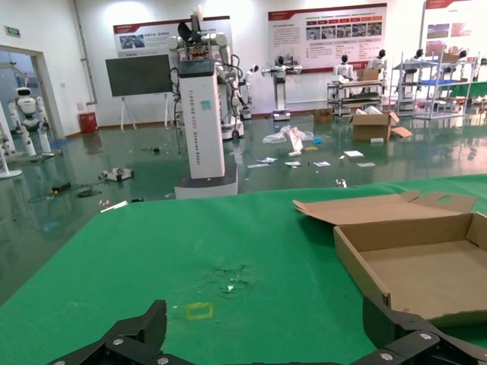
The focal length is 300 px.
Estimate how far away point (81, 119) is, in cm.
625.4
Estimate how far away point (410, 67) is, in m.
5.163
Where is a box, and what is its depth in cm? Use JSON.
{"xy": [364, 75], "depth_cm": 564.3}
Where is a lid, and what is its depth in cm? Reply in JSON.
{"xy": [394, 207], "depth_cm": 63.5}
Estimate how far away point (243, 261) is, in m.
0.524
